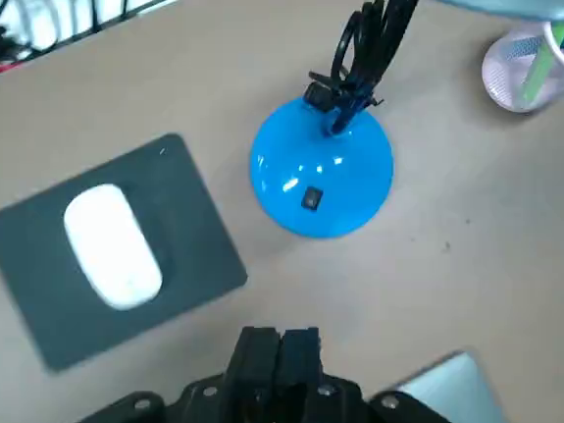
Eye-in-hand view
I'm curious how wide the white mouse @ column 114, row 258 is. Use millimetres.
59mm
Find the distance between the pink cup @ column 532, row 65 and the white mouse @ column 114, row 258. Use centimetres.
40.5cm
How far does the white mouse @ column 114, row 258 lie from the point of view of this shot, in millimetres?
337mm
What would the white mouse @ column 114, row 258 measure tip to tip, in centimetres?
11.4cm
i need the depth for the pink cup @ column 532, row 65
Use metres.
0.328m
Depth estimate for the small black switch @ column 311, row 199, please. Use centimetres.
35.8cm
